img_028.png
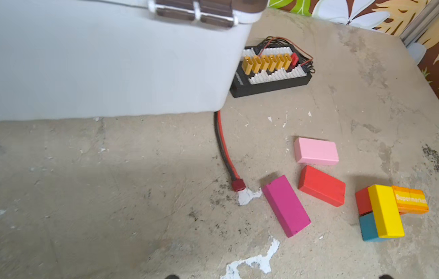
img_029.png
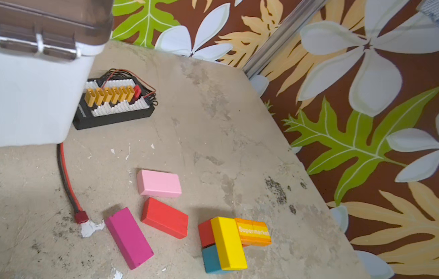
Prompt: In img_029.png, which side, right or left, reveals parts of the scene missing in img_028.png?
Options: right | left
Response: right

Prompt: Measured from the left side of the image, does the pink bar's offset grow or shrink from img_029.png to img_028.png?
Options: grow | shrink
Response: grow

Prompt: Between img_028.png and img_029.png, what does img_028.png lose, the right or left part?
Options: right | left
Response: right

